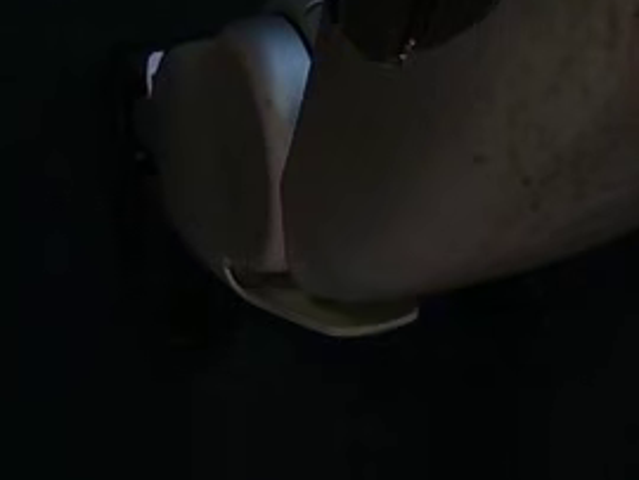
greater camera distance (the point at column 564, row 36, the point at column 88, row 299) ... The point at column 88, row 299
estimated depth of the point at column 576, row 24 ... 11.3 centimetres
depth at the point at column 446, row 209 ... 16.6 centimetres
lens-to-point at column 185, row 346 distance ... 60.3 centimetres
the point at column 84, row 46 depth from viewpoint ... 59.8 centimetres
line length the point at column 65, row 353 to the point at column 446, row 209 ... 46.0 centimetres
the point at column 65, row 353 z distance from camera ... 58.4 centimetres
the point at column 84, row 46 → the point at column 564, row 36 length ... 52.6 centimetres
